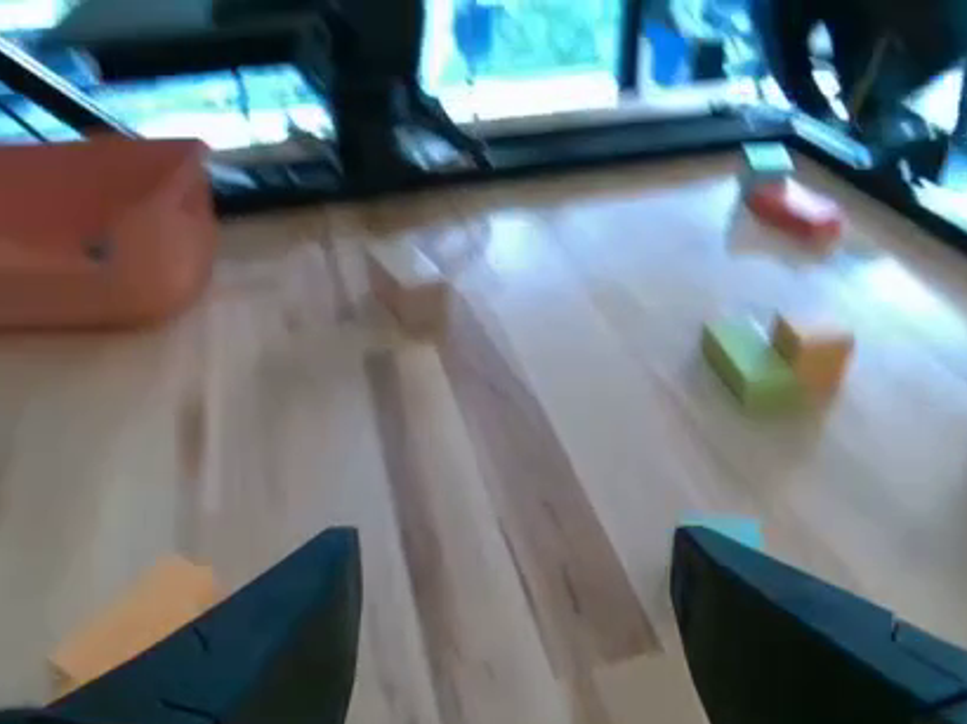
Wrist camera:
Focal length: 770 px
If tape were laid horizontally from the left edge of the picture, which would it reach only using more tape, the red block @ column 798, row 211 or the pale wooden block @ column 173, row 590?
a) the pale wooden block
b) the red block
b
Would 'it's to the left of the pale wooden block @ column 173, row 590' be a correct hint for locating the green block @ column 746, row 362 in this photo?
a) no
b) yes
a
Does the red block @ column 798, row 211 fail to be nearer the lens than the pale wooden block @ column 173, row 590?
a) yes
b) no
a
Scanning upward from the bottom edge of the image, which of the red block @ column 798, row 211 or the green block @ column 746, row 362 do you hit last?
a) the red block
b) the green block
a
